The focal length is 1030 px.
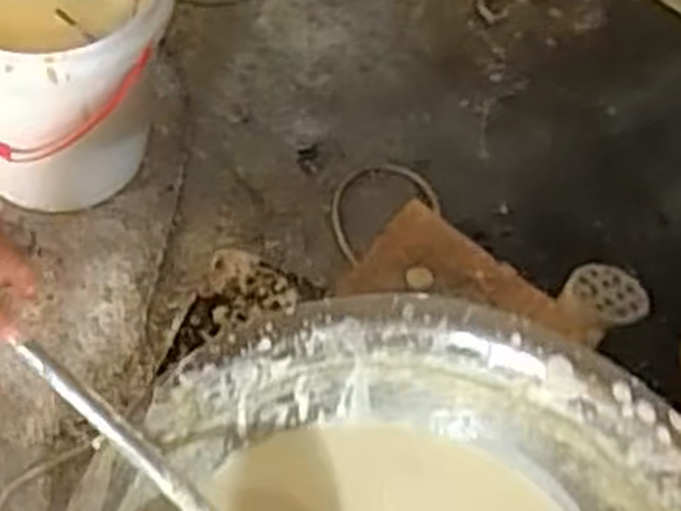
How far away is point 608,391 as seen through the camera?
2.235 ft

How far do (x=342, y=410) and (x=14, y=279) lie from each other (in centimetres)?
27.0

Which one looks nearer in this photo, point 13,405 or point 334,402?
point 334,402

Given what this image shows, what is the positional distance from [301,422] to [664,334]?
0.838 m

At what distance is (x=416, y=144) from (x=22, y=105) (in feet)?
1.948

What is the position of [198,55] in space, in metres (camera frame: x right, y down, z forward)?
(-0.212, -0.295, 1.534)

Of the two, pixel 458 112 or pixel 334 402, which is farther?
pixel 458 112

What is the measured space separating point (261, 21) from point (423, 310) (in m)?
0.990

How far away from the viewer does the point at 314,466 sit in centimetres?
72.2

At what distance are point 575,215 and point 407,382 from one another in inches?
33.67

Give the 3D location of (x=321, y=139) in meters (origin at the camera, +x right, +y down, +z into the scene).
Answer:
(-0.032, -0.163, 1.500)

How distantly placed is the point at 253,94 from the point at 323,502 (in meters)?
0.906

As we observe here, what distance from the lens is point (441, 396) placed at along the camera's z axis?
71.8cm

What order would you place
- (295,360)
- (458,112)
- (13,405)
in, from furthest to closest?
(458,112), (13,405), (295,360)

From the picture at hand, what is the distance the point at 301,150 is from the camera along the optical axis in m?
1.490

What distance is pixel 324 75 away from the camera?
1553 mm

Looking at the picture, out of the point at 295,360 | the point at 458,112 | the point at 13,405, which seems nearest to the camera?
the point at 295,360

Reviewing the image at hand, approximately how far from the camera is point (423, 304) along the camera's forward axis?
2.223 ft

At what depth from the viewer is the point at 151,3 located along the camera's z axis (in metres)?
1.132

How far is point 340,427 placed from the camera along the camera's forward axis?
733mm

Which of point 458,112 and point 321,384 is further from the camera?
point 458,112

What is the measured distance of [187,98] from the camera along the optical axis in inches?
58.80

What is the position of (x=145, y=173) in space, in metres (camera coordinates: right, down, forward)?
(-0.273, -0.115, 1.428)
